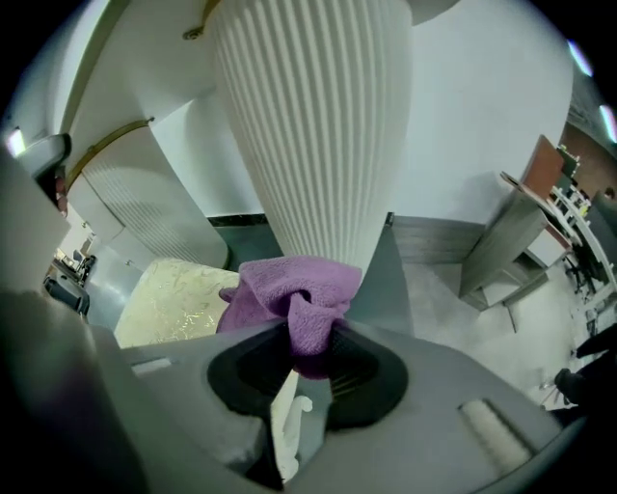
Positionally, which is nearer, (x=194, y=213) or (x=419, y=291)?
(x=194, y=213)

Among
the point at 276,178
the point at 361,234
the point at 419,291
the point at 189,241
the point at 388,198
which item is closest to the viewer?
the point at 276,178

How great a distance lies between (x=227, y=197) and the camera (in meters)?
0.742

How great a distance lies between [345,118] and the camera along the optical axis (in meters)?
0.103

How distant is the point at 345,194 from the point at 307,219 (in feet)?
0.242

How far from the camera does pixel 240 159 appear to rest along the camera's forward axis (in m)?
0.567

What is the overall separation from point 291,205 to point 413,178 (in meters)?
0.633

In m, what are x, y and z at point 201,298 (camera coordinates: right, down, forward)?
(-0.125, 0.061, 0.143)

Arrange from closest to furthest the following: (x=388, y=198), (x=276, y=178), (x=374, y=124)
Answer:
(x=374, y=124) → (x=276, y=178) → (x=388, y=198)

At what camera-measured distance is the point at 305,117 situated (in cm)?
10.6

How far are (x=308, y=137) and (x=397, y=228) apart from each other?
783 millimetres

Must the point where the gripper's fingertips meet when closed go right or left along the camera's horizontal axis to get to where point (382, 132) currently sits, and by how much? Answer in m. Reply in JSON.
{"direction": "right", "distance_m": 0.083}

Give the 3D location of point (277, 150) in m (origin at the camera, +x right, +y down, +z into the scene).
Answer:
(-0.034, -0.106, 0.142)

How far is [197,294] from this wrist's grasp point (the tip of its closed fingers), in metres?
0.135

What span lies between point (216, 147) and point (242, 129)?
59.1 cm

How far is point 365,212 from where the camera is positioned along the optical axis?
210 millimetres

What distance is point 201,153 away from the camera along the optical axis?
53.9 centimetres

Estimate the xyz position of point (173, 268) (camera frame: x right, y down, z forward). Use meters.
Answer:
(-0.219, 0.035, 0.185)

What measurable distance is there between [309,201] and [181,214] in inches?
21.75

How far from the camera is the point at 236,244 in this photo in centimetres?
80.7

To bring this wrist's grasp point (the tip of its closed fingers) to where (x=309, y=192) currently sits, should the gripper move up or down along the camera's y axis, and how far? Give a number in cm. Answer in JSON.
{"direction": "up", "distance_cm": 12.4}

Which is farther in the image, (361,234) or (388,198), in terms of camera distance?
(361,234)

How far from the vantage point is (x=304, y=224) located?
238 mm

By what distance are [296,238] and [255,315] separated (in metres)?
0.190

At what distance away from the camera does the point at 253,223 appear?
0.874 meters

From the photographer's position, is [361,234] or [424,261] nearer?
[361,234]

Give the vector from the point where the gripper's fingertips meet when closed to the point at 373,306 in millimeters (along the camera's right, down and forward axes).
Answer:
(256, 174, 401)
